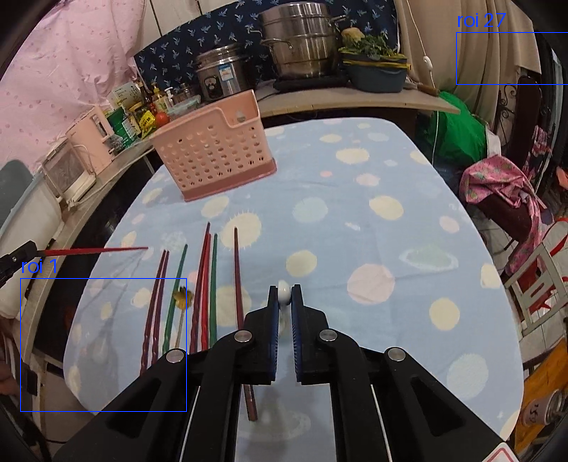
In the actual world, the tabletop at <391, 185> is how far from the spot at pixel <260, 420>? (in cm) The direct distance between the tabletop at <391, 185> and the spot at pixel <260, 420> works out to 33.5 cm.
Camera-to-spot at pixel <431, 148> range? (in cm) The distance from the camera to the spot at pixel <431, 148> is 69.1 cm.
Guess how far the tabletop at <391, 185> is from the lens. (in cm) From the lens, the tabletop at <391, 185> is about 29.5 cm away.
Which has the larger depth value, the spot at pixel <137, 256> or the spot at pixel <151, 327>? Looking at the spot at pixel <137, 256> and the spot at pixel <151, 327>, the one further back is the spot at pixel <137, 256>.
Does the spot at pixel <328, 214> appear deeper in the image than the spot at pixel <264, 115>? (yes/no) No
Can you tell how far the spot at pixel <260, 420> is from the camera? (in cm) From where the picture was taken, the spot at pixel <260, 420> is about 14.3 cm away.
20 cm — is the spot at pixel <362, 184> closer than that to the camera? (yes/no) No
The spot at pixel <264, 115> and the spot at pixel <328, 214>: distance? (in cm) Measured point to point, the spot at pixel <264, 115> and the spot at pixel <328, 214> are 45.1 cm apart.
